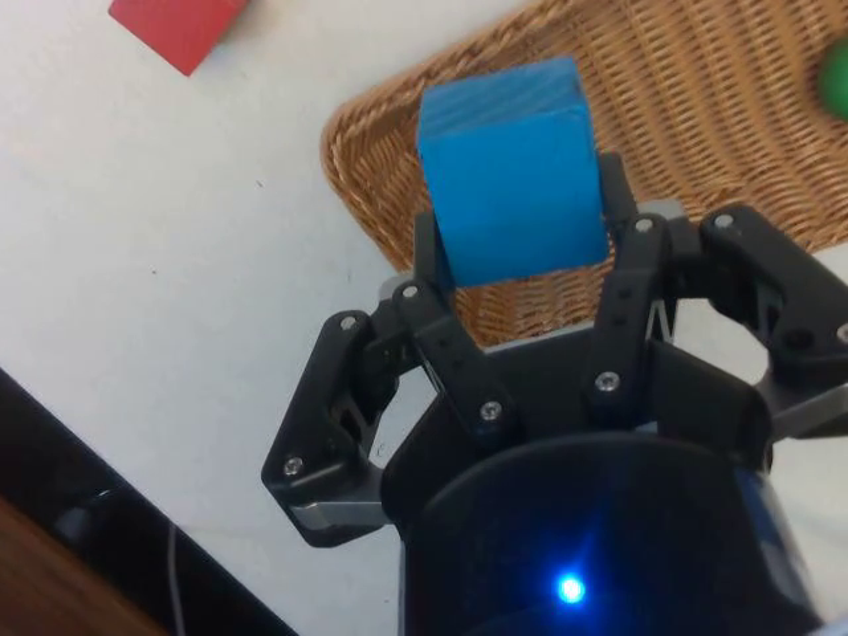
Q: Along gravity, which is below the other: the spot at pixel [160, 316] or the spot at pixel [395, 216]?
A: the spot at pixel [160, 316]
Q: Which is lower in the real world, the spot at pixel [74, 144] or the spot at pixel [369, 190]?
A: the spot at pixel [74, 144]
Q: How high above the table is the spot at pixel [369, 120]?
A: 6.7 centimeters
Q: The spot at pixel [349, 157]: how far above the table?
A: 6.1 centimeters
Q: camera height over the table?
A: 43.9 centimeters
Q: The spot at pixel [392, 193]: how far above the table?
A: 4.4 centimeters
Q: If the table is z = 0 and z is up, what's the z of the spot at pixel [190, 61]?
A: 4.8 centimeters
